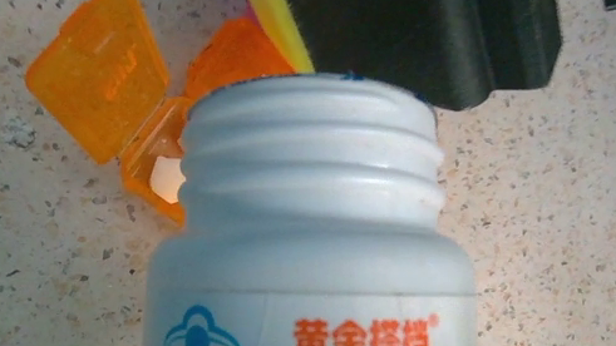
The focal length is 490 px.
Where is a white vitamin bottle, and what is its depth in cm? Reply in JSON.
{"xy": [309, 292], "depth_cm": 5.1}
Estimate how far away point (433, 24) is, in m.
0.087
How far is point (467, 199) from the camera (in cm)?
18.7
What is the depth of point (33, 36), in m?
0.136
